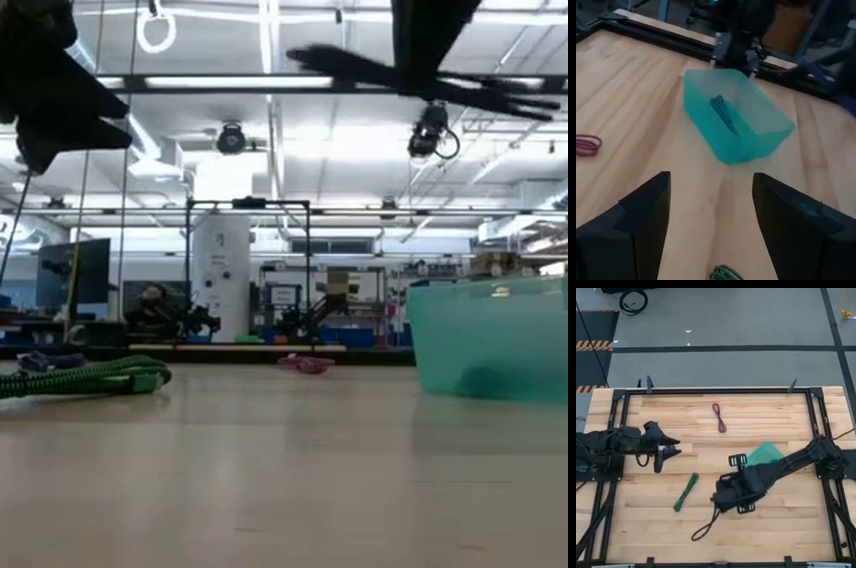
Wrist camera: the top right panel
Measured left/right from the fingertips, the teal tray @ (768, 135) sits 4.1 in to the right.
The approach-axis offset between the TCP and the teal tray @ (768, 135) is 10.5 in.
